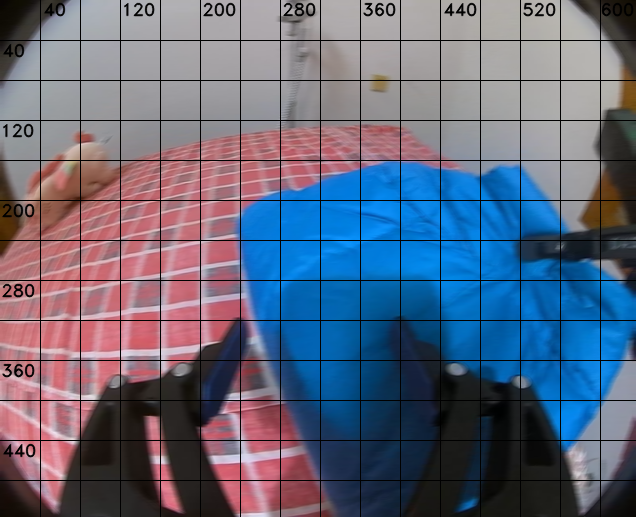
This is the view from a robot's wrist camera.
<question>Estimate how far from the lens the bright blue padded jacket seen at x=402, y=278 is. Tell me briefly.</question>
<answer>Close to 13.3 centimeters.</answer>
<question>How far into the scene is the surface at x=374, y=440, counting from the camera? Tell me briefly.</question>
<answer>8.2 centimeters.</answer>
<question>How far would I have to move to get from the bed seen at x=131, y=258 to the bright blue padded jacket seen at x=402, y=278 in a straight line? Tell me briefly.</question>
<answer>About 33.7 centimeters.</answer>
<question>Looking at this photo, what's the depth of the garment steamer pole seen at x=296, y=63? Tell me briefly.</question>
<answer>Estimated at 70.0 centimeters.</answer>
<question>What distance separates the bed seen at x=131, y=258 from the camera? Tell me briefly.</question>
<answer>I'd estimate 26.7 centimeters.</answer>
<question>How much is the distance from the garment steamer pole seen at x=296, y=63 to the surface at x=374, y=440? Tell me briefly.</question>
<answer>Roughly 103.7 centimeters.</answer>
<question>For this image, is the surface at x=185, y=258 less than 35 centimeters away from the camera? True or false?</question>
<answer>true</answer>
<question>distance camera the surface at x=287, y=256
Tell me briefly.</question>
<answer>Depth: 14.4 centimeters.</answer>
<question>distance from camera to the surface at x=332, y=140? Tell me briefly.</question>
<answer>Somewhere near 61.9 centimeters.</answer>
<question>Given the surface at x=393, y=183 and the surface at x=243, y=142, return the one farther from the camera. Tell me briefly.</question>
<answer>The farther one is the surface at x=243, y=142.</answer>
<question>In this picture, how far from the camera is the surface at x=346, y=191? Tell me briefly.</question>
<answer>Maybe 17.5 centimeters.</answer>
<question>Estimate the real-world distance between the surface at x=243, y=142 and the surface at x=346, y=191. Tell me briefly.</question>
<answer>Looks like 56.9 centimeters.</answer>
